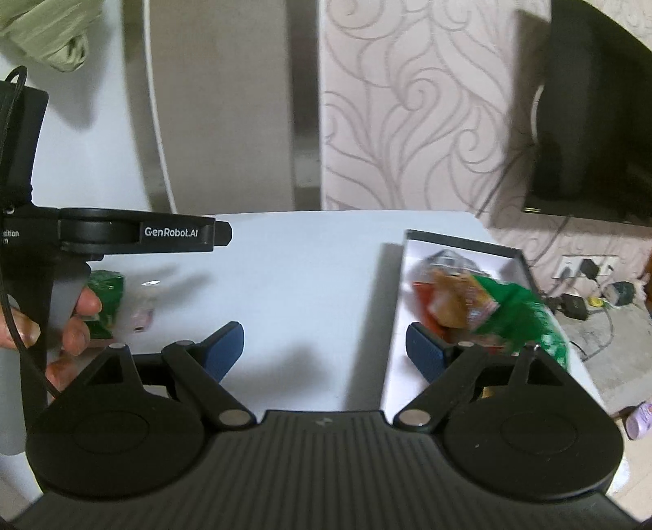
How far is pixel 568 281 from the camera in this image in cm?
77.1

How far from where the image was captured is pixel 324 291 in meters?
0.36

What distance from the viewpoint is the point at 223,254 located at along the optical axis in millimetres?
421

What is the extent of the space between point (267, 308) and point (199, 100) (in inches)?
16.20

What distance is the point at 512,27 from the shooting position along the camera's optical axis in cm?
40.6

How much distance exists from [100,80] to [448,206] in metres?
0.86

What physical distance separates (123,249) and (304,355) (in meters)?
0.20

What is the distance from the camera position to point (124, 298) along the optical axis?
332 mm

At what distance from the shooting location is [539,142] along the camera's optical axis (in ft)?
1.56

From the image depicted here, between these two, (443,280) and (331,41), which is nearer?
(443,280)

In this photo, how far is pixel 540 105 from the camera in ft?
1.43

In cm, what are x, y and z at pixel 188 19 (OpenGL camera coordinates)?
(-24.6, 42.6, -38.2)

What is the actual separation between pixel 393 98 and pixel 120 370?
600 mm

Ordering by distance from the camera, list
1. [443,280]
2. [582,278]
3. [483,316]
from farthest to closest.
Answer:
[582,278]
[443,280]
[483,316]

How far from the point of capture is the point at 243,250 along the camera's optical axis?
42.6cm

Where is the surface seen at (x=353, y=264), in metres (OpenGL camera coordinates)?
(0.037, -0.012, -0.398)

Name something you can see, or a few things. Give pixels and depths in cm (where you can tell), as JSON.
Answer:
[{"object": "small pink packet", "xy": [142, 314], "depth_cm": 30.5}, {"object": "green packet", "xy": [108, 297], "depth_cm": 28.1}, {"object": "dark shallow box", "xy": [518, 254], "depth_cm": 35.9}, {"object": "green cloth", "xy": [49, 32]}, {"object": "white table", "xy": [309, 261], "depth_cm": 40.6}]

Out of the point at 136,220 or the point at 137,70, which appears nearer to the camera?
the point at 136,220
